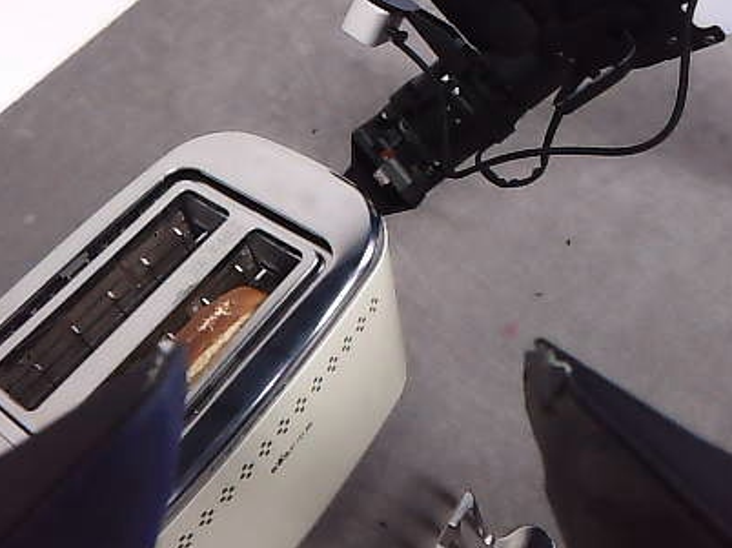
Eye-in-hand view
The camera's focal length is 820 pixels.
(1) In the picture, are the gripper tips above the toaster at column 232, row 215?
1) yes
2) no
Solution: 2
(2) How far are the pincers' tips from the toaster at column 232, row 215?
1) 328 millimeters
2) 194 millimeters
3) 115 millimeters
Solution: 1
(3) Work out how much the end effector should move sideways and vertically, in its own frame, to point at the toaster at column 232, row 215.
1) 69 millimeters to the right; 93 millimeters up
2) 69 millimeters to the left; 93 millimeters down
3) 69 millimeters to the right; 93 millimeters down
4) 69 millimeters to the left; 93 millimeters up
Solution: 2
